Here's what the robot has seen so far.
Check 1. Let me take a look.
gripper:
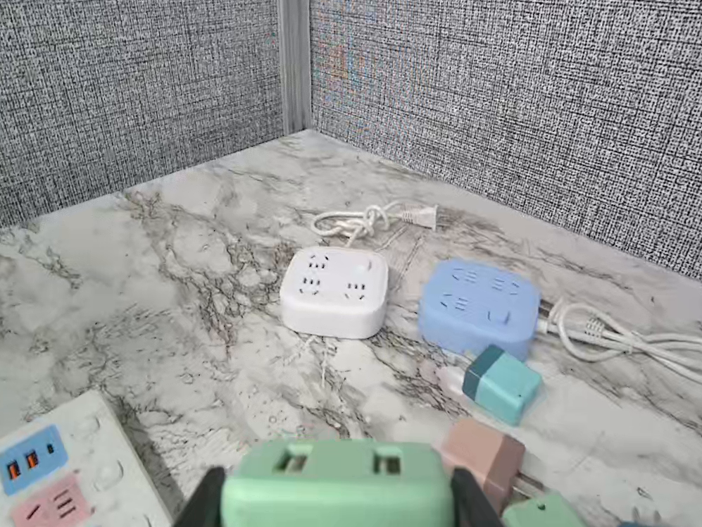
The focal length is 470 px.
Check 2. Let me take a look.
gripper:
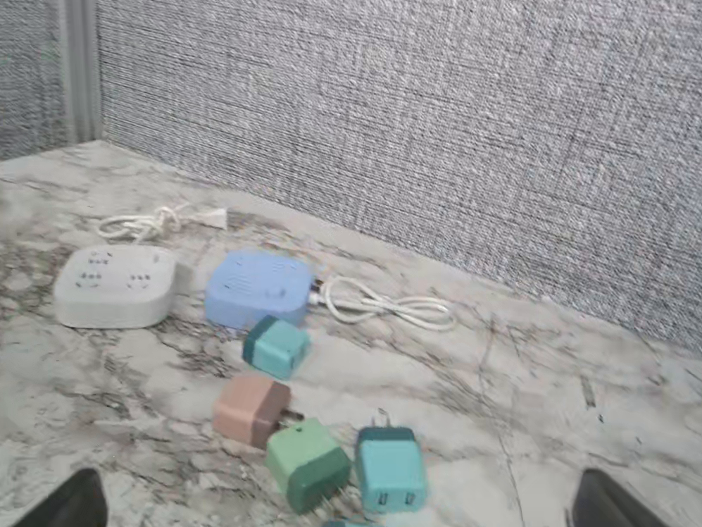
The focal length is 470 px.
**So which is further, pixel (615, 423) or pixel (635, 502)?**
pixel (615, 423)

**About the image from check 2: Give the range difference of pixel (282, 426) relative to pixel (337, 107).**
-32.2 centimeters

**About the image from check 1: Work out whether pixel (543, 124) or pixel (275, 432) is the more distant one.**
pixel (543, 124)

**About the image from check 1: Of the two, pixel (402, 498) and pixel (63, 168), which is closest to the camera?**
pixel (402, 498)

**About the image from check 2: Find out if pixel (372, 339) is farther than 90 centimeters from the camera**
no

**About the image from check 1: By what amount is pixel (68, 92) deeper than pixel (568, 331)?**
21.0 centimeters

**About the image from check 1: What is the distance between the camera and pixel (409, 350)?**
42.1 centimeters

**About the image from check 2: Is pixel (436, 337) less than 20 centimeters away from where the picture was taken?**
no

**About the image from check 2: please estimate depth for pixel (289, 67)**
67.8 centimeters

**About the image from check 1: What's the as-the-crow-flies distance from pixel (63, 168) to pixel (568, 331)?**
67.2 centimeters

